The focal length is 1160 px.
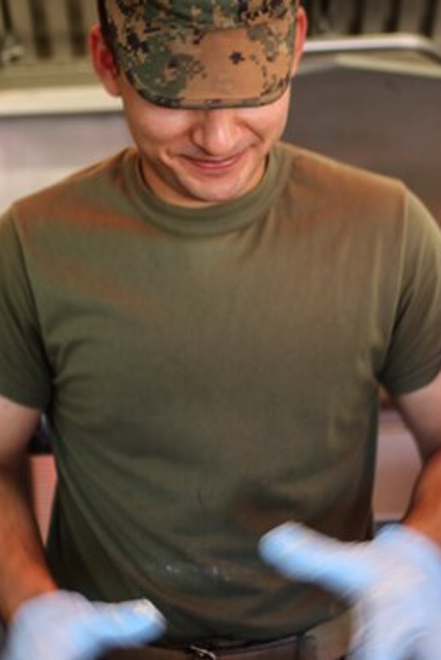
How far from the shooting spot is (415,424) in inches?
62.8

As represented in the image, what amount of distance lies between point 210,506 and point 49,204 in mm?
451

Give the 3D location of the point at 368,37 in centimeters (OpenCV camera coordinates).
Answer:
(37, -73, 297)

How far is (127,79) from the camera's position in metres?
1.31

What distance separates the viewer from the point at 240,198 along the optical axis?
1468 millimetres

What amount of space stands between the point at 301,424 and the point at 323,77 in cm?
152

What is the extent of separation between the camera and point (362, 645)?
4.04 feet

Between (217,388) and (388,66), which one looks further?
(388,66)

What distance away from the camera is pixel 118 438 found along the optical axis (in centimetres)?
146

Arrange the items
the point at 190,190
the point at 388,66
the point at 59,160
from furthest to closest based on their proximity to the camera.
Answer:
1. the point at 59,160
2. the point at 388,66
3. the point at 190,190

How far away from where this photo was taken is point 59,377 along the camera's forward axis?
1.50 m

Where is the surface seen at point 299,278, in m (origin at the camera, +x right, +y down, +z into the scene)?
(0.10, -0.06, 1.47)

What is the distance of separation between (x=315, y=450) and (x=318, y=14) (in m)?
1.87

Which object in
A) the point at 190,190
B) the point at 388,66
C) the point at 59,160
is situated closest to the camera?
the point at 190,190

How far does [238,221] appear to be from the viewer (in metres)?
1.47

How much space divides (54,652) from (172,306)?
473mm

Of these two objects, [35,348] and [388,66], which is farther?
[388,66]

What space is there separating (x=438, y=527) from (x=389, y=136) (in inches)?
64.2

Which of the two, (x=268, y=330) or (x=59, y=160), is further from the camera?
(x=59, y=160)

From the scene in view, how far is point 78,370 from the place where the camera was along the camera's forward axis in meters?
1.47

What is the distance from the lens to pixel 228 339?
1.44 m

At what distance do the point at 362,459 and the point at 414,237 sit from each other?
295 mm

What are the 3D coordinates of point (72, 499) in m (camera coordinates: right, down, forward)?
(-0.20, 0.22, 1.52)
